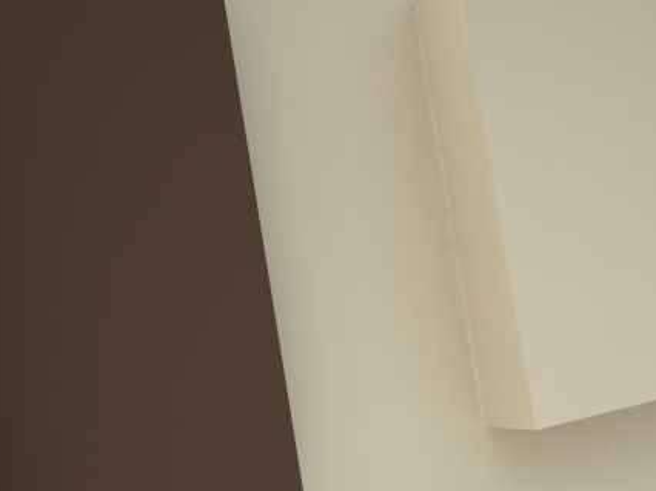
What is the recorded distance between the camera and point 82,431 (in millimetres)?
3494

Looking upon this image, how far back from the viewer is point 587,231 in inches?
160

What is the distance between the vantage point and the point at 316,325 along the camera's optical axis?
155 inches

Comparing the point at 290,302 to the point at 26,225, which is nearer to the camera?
the point at 26,225

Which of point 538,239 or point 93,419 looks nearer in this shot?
point 93,419

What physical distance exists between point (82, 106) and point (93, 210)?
0.89 feet

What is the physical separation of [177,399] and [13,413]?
42 cm

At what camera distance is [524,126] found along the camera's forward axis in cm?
399

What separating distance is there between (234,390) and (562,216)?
1110 mm

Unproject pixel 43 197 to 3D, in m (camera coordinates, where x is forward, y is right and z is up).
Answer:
(3.51, -0.72, 0.12)

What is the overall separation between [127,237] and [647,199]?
1.62 meters

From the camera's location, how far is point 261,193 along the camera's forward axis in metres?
3.91

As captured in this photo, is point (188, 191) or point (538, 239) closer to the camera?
point (188, 191)

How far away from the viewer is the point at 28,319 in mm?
3462

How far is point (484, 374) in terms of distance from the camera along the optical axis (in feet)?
13.5

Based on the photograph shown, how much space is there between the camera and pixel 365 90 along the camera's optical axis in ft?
13.4

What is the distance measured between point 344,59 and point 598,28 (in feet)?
2.62

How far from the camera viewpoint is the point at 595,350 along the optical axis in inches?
159

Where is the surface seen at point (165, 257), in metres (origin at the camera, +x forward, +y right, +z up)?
(3.63, -0.43, -0.03)

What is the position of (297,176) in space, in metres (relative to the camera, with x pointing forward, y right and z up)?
(3.96, -0.09, 0.20)

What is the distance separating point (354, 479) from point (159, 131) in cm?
115
